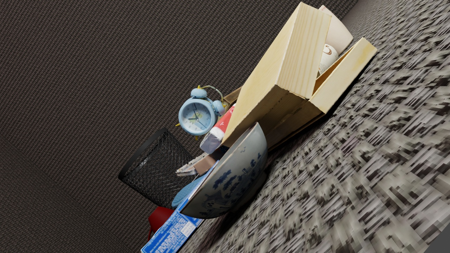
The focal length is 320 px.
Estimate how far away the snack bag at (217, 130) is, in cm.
72.9
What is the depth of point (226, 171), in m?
0.383
